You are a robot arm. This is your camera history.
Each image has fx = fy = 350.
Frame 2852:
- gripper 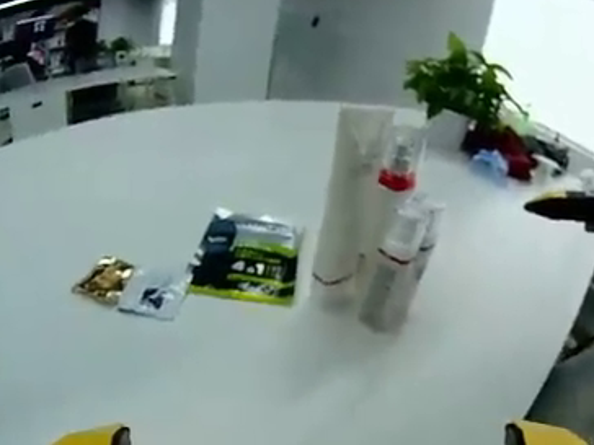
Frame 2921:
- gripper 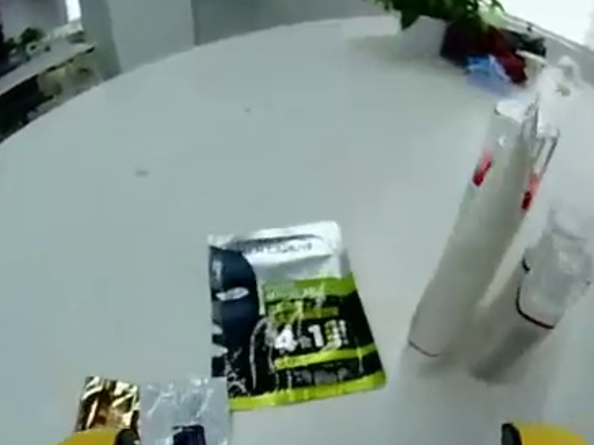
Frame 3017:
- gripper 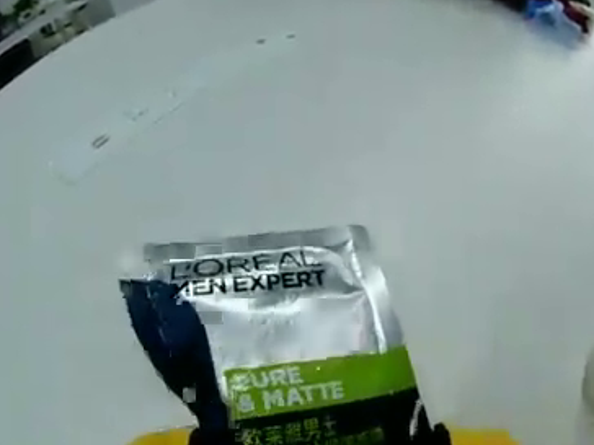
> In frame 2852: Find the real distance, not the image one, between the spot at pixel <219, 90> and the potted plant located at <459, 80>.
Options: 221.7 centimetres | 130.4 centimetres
221.7 centimetres
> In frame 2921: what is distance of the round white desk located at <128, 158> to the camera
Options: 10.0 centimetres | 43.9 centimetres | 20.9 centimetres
43.9 centimetres
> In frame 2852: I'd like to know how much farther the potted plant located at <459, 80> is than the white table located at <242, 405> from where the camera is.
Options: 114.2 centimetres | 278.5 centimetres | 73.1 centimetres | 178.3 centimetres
73.1 centimetres
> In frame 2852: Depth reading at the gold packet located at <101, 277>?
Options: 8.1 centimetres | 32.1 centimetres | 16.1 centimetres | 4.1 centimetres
32.1 centimetres
